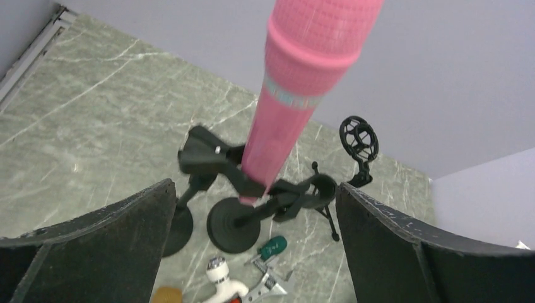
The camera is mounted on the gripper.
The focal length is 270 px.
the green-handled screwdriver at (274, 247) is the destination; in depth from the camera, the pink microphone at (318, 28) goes farther
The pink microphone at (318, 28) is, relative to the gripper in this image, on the right.
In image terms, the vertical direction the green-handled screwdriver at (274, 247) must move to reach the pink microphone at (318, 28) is up.
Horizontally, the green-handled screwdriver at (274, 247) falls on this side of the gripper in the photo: right
